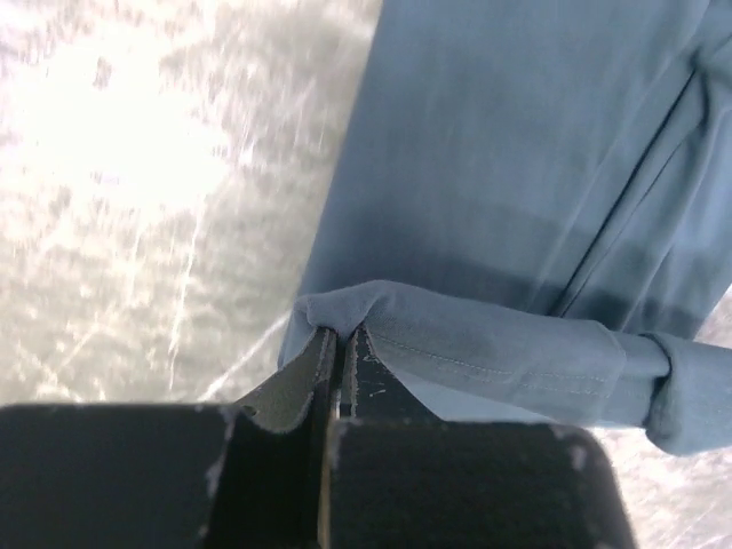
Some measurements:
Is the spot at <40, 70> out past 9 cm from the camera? yes
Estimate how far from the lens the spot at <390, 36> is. 17.3 cm
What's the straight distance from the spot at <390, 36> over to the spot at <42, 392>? 23.5 cm
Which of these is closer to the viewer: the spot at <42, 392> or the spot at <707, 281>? the spot at <42, 392>
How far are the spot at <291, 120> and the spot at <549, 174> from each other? 12.2 cm
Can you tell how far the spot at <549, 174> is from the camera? 21.0 cm
